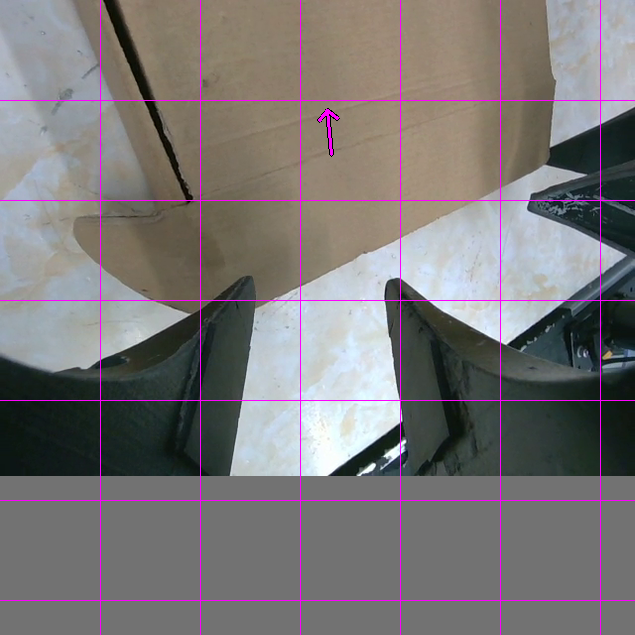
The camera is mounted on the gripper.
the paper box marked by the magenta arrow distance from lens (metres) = 0.170
